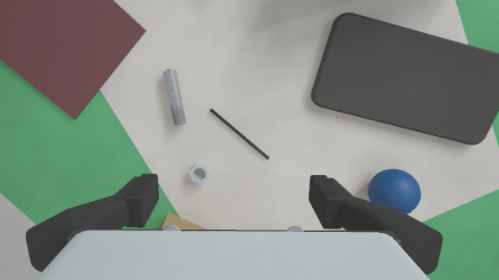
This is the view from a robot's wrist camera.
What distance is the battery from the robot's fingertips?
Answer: approximately 135 millimeters
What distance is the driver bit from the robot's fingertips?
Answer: approximately 132 millimeters
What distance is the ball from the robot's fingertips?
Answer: approximately 166 millimeters
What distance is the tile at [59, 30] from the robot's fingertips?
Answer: approximately 204 millimeters
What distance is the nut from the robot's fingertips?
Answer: approximately 140 millimeters
